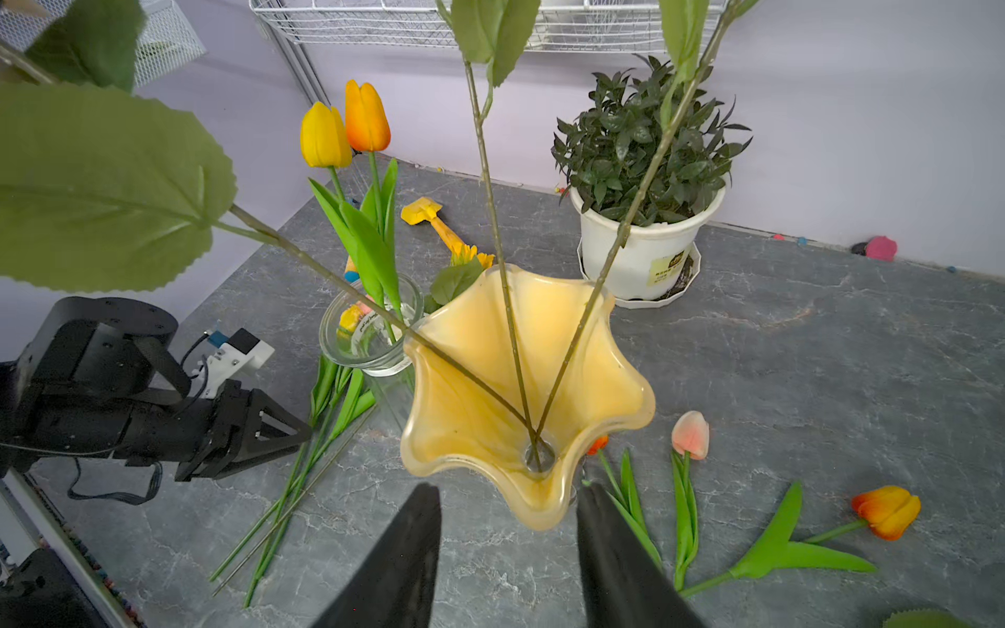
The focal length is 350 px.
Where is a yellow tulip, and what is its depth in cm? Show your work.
Position in the image: (326, 149)
Edge pixels: (301, 143), (345, 130)
Apparent span = sqrt((345 - 301)^2 + (143 - 130)^2) = 46 px
Real span: about 3.4 cm
Depth = focal length * real span / apparent span = 350 * 3.4 / 46 = 25.9 cm
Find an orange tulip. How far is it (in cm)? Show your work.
Position in the image: (888, 506)
Edge pixels: (870, 526), (901, 488)
Apparent span = sqrt((901 - 870)^2 + (526 - 488)^2) = 49 px
Real span: about 4.2 cm
Depth = focal length * real span / apparent span = 350 * 4.2 / 49 = 30.0 cm
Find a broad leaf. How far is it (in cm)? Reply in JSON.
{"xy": [116, 175], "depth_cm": 13.2}
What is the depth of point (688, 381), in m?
0.413
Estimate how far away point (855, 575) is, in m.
0.301
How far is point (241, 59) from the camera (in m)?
0.636
